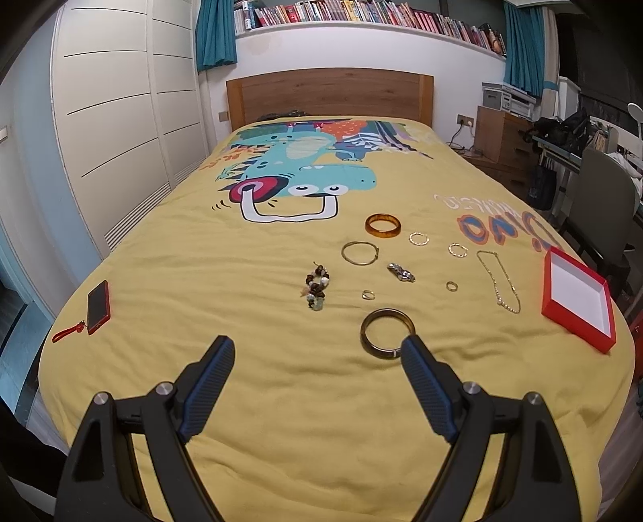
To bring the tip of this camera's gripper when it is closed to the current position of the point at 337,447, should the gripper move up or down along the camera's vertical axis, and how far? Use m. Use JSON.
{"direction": "down", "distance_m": 0.152}

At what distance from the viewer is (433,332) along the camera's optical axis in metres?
0.306

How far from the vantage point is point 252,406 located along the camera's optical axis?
252 mm

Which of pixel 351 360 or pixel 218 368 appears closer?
pixel 218 368

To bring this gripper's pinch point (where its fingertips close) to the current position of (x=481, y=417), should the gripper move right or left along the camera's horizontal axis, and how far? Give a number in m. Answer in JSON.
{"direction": "right", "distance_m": 0.050}

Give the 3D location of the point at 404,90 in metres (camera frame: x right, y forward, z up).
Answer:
(0.637, 1.390, 1.341)

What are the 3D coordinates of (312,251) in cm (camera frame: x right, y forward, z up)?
(-1.2, 45.8, 3.6)

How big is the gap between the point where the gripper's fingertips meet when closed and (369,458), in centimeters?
18.0

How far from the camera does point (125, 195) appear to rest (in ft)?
2.969

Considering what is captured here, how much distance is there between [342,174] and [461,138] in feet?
5.411

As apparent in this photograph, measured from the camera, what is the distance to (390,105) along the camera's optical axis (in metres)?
1.481

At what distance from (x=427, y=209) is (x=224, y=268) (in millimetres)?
483

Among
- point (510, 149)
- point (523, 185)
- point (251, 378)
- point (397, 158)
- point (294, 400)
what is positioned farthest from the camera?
point (523, 185)

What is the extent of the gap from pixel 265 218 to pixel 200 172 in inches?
26.53

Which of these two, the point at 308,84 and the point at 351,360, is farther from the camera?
the point at 308,84

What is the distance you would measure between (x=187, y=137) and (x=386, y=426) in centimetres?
194.1

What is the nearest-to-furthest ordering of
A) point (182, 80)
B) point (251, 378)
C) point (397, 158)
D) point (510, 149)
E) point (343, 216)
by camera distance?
point (251, 378) < point (343, 216) < point (397, 158) < point (182, 80) < point (510, 149)

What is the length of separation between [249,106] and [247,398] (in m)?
1.941

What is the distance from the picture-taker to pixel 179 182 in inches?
55.31

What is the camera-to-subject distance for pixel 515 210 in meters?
0.572

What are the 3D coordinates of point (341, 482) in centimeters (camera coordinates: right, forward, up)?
(2.4, 17.9, -21.3)

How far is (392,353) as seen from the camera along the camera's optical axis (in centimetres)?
28.5

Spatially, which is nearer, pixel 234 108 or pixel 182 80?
pixel 182 80

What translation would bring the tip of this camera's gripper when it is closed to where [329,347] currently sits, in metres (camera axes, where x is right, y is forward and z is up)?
(0.015, 0.179, -0.065)

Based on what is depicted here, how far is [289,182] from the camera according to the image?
723 millimetres

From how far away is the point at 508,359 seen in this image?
25.1 cm

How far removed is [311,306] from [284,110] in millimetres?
1744
